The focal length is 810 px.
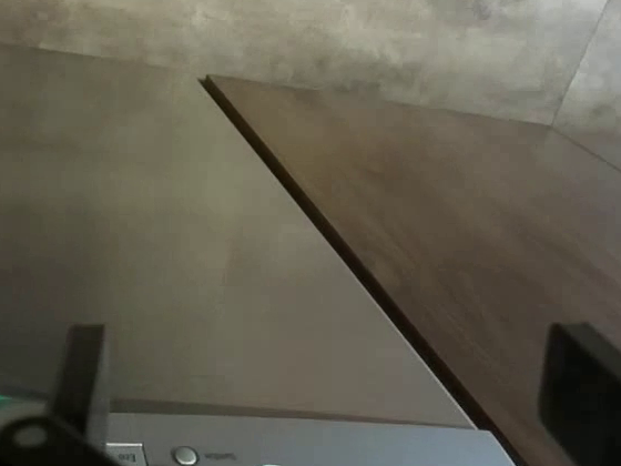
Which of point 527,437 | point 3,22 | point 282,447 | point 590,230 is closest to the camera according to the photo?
point 282,447

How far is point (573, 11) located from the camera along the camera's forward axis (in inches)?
48.07

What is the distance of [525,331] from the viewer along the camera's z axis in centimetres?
59.0

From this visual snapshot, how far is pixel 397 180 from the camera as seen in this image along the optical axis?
2.620ft

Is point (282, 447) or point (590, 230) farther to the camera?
point (590, 230)

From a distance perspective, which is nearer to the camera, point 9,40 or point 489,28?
point 9,40

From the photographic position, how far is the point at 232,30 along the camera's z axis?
1031 mm

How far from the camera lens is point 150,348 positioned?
1.397ft

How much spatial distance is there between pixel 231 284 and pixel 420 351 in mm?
125

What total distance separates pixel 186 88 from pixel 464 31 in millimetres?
460

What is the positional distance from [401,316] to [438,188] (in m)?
0.282

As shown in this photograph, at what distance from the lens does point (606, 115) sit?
1.337 meters

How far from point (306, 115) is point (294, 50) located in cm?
20.8

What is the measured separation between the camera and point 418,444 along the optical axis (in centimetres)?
42.1

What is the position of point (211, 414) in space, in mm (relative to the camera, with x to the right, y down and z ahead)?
(-49, 89, 396)

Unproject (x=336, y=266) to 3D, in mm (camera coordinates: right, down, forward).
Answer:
(17, 24, 585)

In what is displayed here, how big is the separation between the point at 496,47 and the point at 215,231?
2.442 feet

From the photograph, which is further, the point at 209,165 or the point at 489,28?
the point at 489,28

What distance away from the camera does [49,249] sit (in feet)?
1.597

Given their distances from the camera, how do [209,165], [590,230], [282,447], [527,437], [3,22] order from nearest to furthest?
1. [282,447]
2. [527,437]
3. [209,165]
4. [590,230]
5. [3,22]

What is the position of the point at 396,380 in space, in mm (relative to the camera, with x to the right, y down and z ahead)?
(47, 84, 475)

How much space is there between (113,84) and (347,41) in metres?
0.391

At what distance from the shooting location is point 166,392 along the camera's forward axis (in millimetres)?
399
